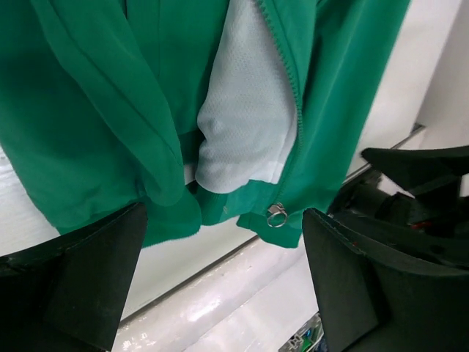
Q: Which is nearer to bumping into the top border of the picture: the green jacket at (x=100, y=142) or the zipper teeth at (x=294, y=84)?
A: The zipper teeth
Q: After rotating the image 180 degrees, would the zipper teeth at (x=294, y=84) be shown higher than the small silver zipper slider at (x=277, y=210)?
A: No
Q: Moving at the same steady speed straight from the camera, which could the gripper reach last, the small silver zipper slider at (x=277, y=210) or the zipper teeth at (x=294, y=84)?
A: The small silver zipper slider
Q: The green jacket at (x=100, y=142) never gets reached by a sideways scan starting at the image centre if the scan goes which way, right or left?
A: Right
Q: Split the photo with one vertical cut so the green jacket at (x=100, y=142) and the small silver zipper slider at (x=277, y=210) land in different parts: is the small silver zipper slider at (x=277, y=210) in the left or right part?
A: Right
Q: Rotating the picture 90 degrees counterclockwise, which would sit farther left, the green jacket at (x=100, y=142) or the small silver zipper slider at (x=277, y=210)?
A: The green jacket
